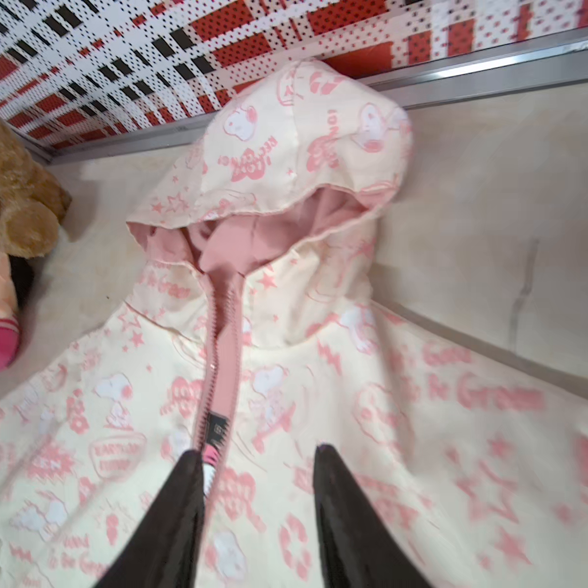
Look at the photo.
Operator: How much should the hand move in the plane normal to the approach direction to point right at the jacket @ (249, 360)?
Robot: 0.2 in left, 2.8 in down
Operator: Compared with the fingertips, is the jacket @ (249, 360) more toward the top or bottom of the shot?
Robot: top
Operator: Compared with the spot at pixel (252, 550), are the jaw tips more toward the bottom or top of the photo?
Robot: top
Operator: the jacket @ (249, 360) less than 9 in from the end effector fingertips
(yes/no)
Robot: yes
